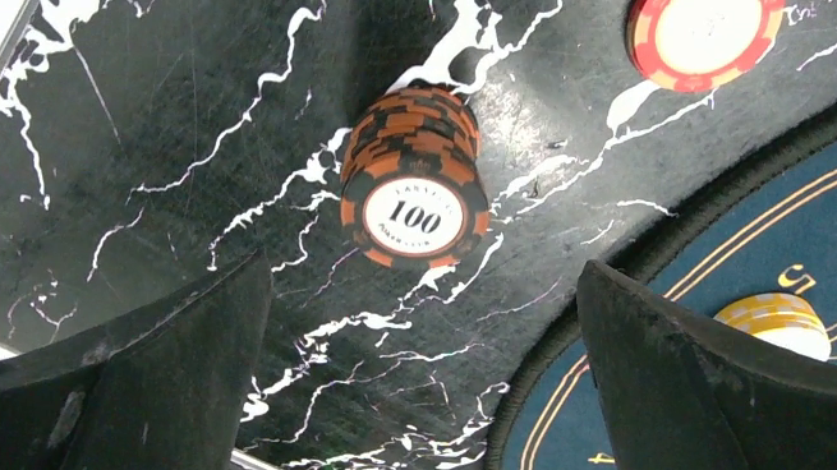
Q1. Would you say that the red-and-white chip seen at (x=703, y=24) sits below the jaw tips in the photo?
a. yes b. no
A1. b.

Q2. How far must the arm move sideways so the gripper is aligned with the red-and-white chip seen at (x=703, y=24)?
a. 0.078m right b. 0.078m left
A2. a.

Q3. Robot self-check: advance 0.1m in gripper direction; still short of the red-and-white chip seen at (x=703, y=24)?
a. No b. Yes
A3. a.

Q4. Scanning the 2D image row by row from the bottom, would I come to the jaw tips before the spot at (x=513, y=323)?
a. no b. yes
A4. a.

